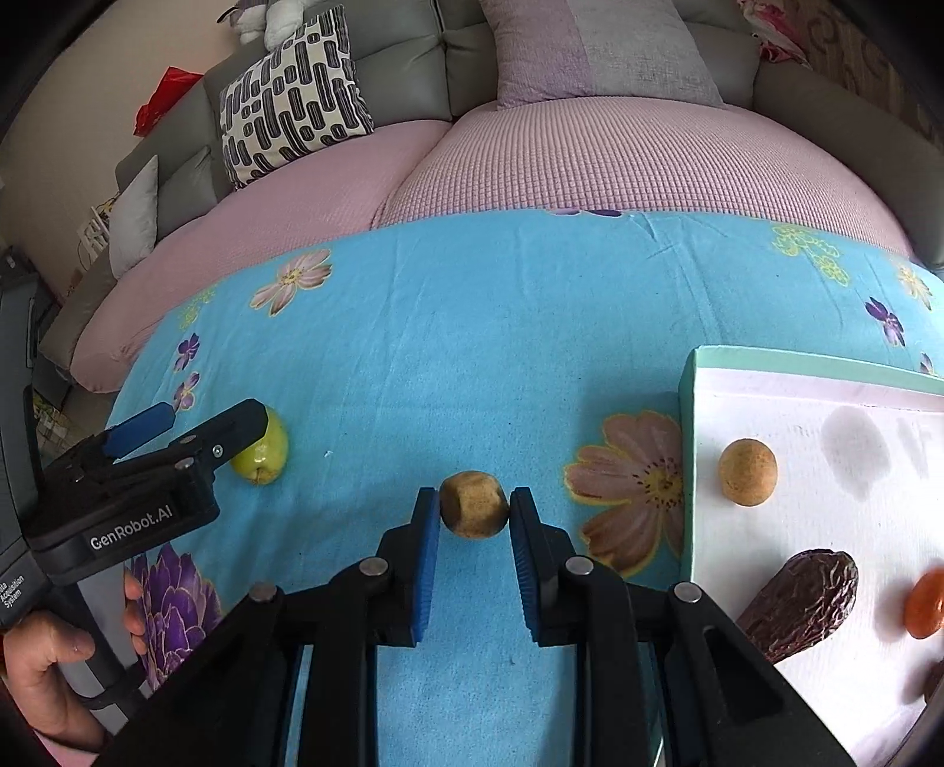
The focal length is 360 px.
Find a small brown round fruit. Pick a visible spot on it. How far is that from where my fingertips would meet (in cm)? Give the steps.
Where the fingertips would meet: at (473, 505), depth ≈ 12.9 cm
Small brown round fruit: at (473, 504), depth ≈ 11.1 cm
Ahead = object depth - fingertip depth = 11.1 - 12.9 = -1.8 cm
Right of the fingertips ≈ 0.0 cm
Down from the fingertips ≈ -0.6 cm
Distance = √(ahead² + right² + down²) = √((-1.8)² + 0.0² + (-0.6)²) = 1.9 cm
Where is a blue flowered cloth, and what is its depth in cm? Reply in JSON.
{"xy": [502, 330], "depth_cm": 19.3}
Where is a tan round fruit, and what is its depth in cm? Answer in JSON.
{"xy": [746, 472], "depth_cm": 10.2}
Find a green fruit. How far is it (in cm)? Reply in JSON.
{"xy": [264, 451], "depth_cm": 17.1}
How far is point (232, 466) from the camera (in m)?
0.168
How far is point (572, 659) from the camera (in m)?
0.105
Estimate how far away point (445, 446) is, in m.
0.167
